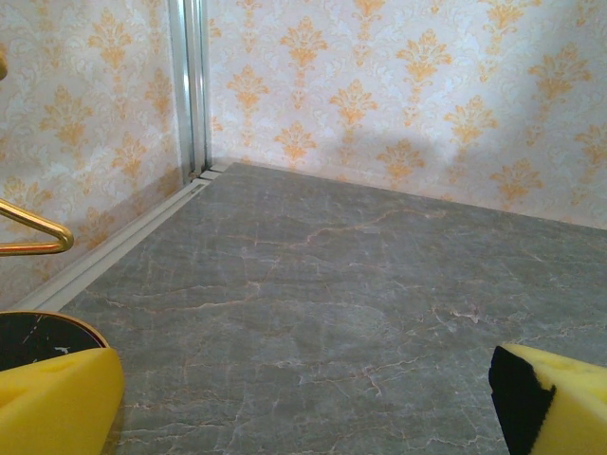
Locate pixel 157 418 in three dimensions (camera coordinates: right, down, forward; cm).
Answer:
(-7.8, 10.5, 20.5)

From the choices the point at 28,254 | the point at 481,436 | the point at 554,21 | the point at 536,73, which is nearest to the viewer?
the point at 28,254

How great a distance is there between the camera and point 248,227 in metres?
0.39

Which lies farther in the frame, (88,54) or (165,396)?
(88,54)

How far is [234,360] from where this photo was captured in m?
0.24

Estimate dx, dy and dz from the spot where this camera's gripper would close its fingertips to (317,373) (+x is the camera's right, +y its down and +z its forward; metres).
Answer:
(0.011, 0.058, 0.145)

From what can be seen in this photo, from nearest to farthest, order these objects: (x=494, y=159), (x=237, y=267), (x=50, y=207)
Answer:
(x=237, y=267)
(x=50, y=207)
(x=494, y=159)

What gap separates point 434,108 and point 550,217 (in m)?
0.20

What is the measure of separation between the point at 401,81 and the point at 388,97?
24 millimetres

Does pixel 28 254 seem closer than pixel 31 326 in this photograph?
Yes

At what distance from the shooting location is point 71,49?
0.34 m

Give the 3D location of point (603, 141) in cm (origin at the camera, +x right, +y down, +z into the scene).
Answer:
(33.9, -9.7, 41.1)

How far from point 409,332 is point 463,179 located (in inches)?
10.77

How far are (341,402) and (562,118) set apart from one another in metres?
0.40

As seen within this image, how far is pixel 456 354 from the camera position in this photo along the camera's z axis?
0.26 meters

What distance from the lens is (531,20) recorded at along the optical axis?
381mm

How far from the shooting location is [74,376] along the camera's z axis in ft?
0.26

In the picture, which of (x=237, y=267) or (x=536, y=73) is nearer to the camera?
(x=237, y=267)

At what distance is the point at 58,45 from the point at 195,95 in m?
0.20

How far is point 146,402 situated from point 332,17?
1.409 ft

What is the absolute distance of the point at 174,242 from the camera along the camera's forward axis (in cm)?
35.1

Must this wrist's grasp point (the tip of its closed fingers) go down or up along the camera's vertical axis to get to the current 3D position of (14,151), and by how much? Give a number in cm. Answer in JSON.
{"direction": "up", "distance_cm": 9.9}

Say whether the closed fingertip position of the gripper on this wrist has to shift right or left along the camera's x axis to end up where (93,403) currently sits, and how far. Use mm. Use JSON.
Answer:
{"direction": "left", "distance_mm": 48}

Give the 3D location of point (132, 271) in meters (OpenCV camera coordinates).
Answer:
(-0.139, 0.036, 0.309)

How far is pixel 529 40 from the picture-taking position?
389 millimetres

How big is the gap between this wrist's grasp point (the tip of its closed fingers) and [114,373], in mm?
47

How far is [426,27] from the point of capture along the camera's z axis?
41.0 cm
